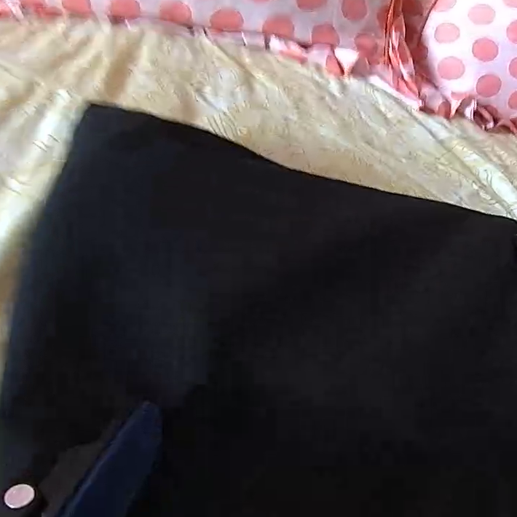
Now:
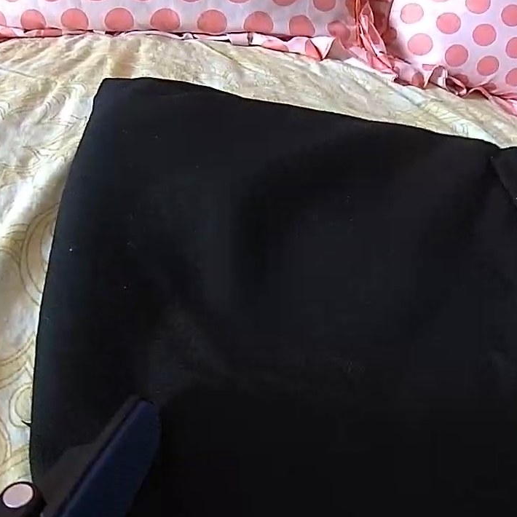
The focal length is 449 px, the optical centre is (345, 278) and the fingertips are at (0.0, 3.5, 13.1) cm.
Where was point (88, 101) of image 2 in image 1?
[70, 119]
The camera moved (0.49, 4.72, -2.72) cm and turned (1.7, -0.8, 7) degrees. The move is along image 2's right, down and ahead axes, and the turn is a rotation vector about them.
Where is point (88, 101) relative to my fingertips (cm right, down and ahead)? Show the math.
Same point in image 1: (70, 119)
Lens distortion: too large to triangulate
Estimated depth ≈ 23.1 cm
Right of the camera ≈ -16.1 cm
Down from the camera ≈ -11.0 cm
From the fingertips = (right, down, depth) - fingertips = (-16.1, -11.0, 23.1) - (0.0, 3.5, 13.1) = (-16.1, -14.5, 10.0) cm
Between the fingers? no
